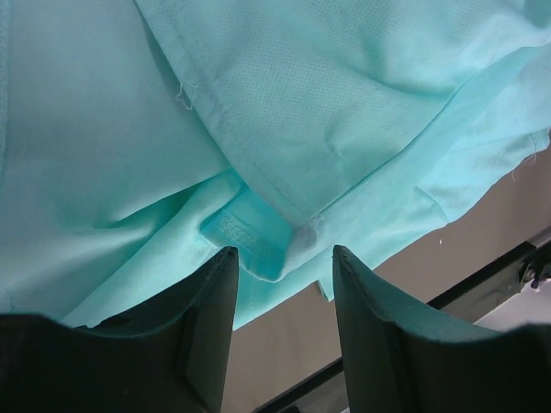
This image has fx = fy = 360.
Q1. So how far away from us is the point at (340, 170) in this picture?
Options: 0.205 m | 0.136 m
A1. 0.205 m

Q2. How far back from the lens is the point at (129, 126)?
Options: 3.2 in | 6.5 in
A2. 6.5 in

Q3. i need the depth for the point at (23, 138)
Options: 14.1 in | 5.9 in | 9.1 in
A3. 5.9 in

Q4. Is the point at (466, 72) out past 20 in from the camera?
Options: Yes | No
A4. No

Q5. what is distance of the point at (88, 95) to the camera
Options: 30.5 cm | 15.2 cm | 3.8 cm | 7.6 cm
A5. 15.2 cm

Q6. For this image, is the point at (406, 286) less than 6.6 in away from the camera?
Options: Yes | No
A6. No

